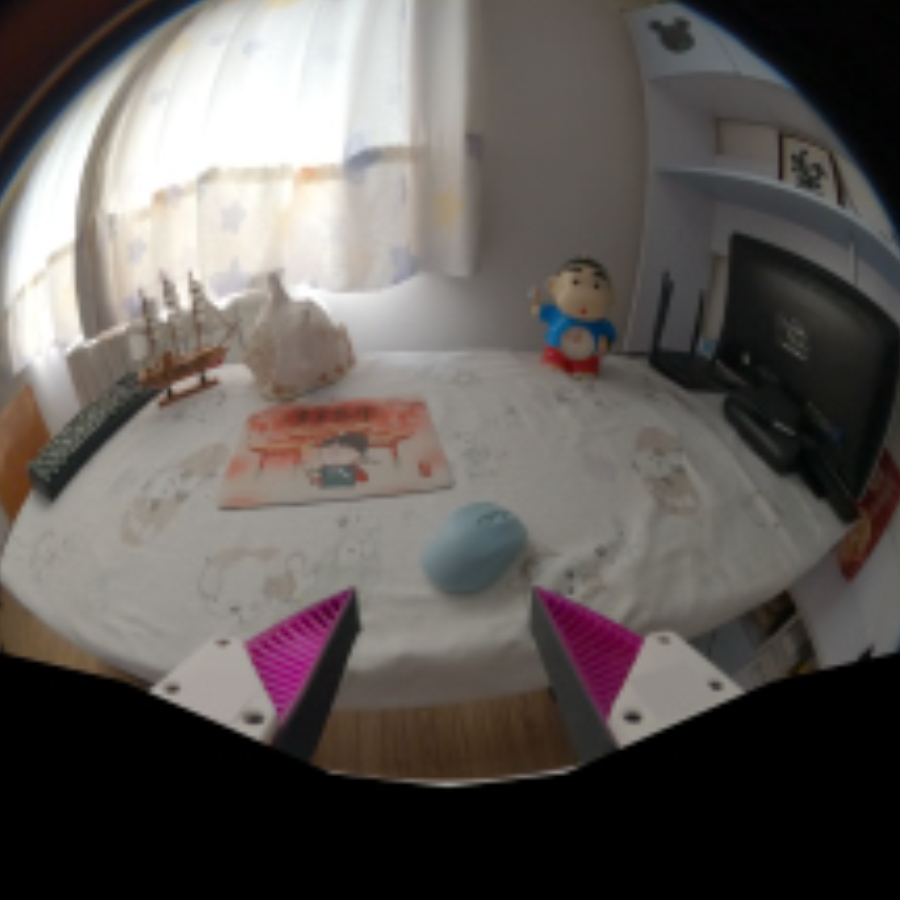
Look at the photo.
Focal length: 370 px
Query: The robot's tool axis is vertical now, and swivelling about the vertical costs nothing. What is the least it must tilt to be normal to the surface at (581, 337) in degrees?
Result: 90 degrees.
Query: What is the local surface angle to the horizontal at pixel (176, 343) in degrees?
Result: 89 degrees.
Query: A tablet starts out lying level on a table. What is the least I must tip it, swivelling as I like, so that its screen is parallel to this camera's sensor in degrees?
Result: 54 degrees.
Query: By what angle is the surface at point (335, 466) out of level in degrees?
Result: 1 degree.
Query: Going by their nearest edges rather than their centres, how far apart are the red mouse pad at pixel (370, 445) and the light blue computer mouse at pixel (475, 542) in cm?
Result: 8.2 cm.
